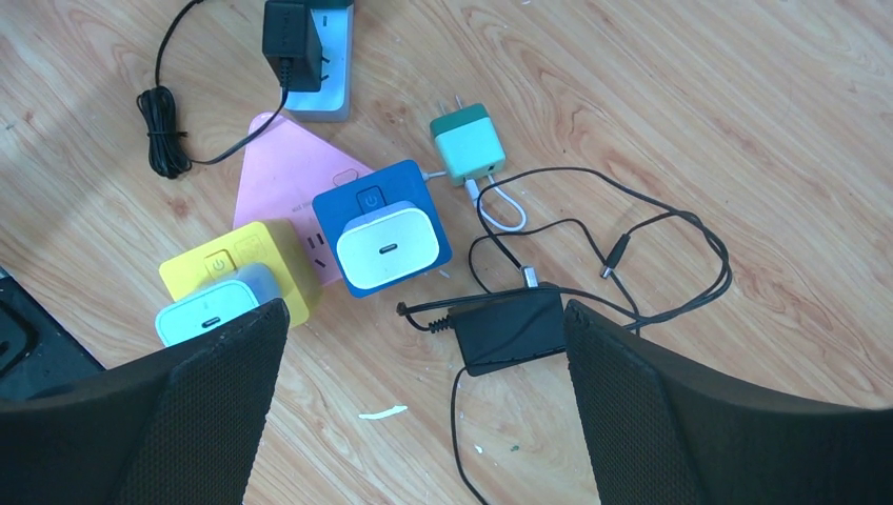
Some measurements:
**To pan the camera from the green square plug toward the pale blue power strip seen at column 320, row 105, which way should it turn, right or left?**
Left.

**Which direction should the pale blue power strip be nudged, right or left, to bring it sideways toward the green square plug in the picture?**
Right.

